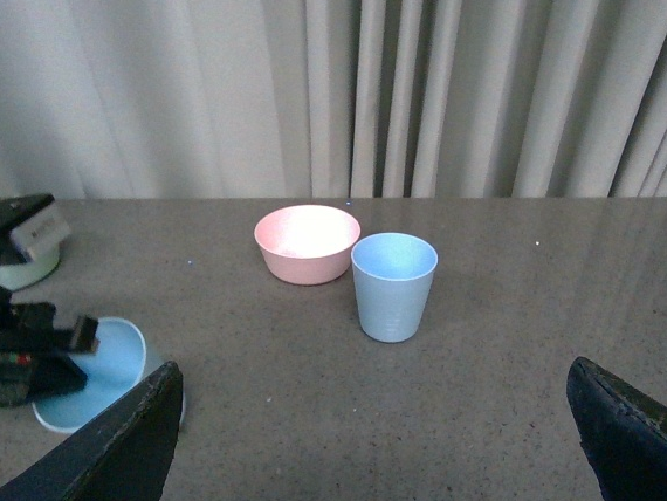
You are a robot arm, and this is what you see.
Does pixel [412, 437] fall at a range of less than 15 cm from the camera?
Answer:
no
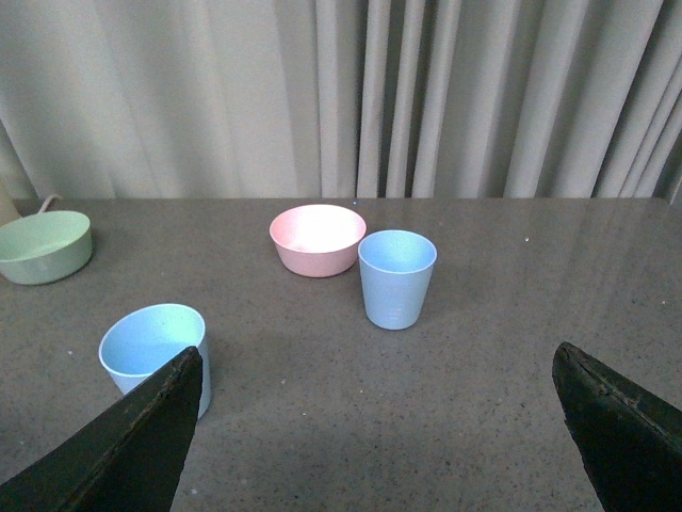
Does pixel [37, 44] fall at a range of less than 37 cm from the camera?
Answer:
no
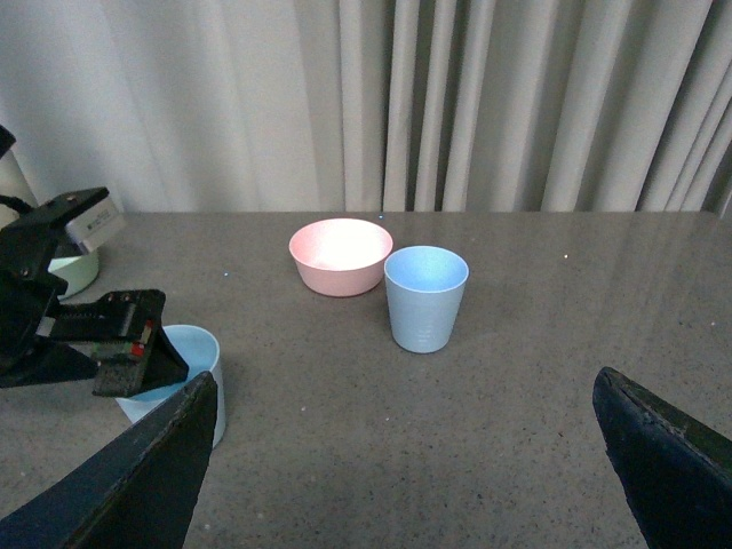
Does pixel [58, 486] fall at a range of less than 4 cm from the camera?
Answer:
no
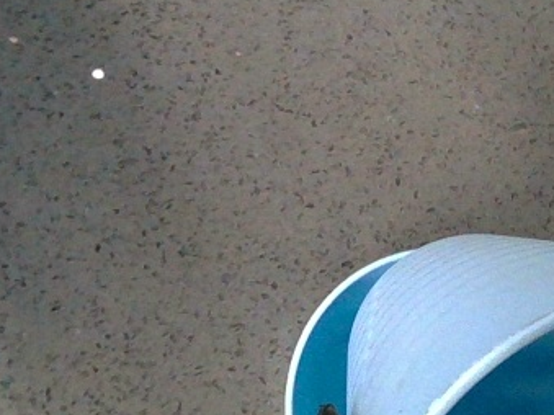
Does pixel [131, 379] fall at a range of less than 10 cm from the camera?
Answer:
no
